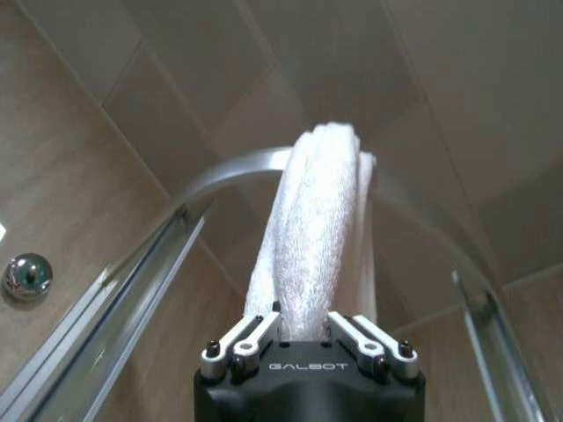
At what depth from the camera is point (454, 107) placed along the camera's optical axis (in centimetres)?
73.8

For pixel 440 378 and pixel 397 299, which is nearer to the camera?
pixel 440 378

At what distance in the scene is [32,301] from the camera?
2.244ft

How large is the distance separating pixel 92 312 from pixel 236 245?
49.8 cm

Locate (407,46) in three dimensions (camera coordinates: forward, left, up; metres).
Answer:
(0.699, -0.302, 0.312)

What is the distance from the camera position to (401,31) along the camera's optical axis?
2.258 feet

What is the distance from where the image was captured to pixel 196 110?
2.978ft

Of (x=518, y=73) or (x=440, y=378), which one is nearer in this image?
(x=518, y=73)

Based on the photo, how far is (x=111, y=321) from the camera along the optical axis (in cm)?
42.7

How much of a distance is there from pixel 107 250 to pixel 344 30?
2.697 feet

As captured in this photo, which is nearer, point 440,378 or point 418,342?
point 440,378

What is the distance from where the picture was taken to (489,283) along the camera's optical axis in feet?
1.742

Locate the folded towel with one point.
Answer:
(312, 237)

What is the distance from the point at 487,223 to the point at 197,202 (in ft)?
2.730

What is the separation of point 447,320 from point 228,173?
89.9cm

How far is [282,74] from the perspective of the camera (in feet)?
2.609

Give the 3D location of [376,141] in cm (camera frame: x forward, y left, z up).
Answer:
(82.3, -26.5, 16.1)

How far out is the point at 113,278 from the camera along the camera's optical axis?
78.2 cm
